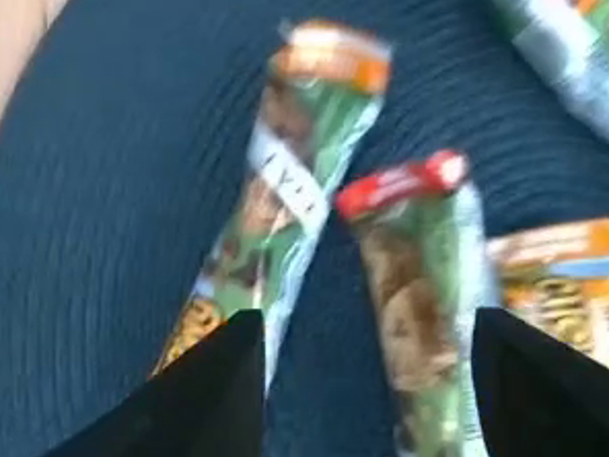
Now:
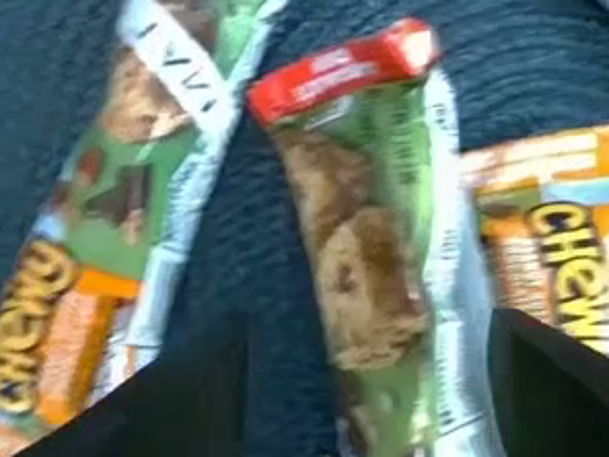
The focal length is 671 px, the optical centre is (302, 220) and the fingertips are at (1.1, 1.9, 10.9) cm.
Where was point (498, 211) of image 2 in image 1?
[513, 281]
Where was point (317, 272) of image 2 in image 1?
[381, 323]
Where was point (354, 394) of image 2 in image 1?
[405, 407]
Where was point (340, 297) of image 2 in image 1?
[397, 340]
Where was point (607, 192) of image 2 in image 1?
[594, 268]
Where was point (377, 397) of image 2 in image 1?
[421, 409]
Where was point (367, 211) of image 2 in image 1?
[416, 281]
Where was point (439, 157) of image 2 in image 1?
[465, 245]
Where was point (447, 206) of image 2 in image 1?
[472, 278]
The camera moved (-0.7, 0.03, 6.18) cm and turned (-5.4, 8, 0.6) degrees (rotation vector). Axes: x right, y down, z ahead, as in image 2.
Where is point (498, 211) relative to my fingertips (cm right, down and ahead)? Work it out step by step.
Match in image 1: (513, 281)
Lens distortion: small
With the camera's turn undone = (513, 281) rotated by (5.4, -8, -0.6) degrees = (413, 215)
Shift in x = 413 - 498 = -85 px
Pixels from centre = 413 - 302 = 111 px
Depth = (focal length * move right - pixels from centre * move ahead) / shift = (671 * (-0.7) - 111 * 6.18) / (-85) = (-469.7 - 685.98) / (-85) = -1155.68 / (-85) = 13.6 cm
Right of the camera = (x - centre x) * depth / focal length = (498 - 302) * 13.6 / 671 = 4.0 cm
Down from the camera = (y - centre y) * depth / focal length = (211 - 220) * 13.6 / 671 = -0.2 cm
Offset = (right, down, depth) - fingertips = (4.0, -0.2, 13.6) - (1.1, 1.9, 10.9) = (2.9, -2.1, 2.7) cm
Between the fingers? no
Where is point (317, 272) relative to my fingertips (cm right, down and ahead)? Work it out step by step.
Match in image 1: (381, 323)
Lens distortion: small
With the camera's turn undone = (381, 323) rotated by (5.4, -8, -0.6) degrees = (287, 258)
Shift in x = 287 - 317 = -30 px
Pixels from centre = 287 - 302 = -15 px
Depth = (focal length * move right - pixels from centre * move ahead) / shift = (671 * (-0.7) - (-15) * 6.18) / (-30) = (-469.7 - (-92.7)) / (-30) = -377 / (-30) = 12.6 cm
Right of the camera = (x - centre x) * depth / focal length = (317 - 302) * 12.6 / 671 = 0.3 cm
Down from the camera = (y - centre y) * depth / focal length = (272 - 220) * 12.6 / 671 = 1.0 cm
Offset = (right, down, depth) - fingertips = (0.3, 1.0, 12.6) - (1.1, 1.9, 10.9) = (-0.8, -0.9, 1.7) cm
Between the fingers? no
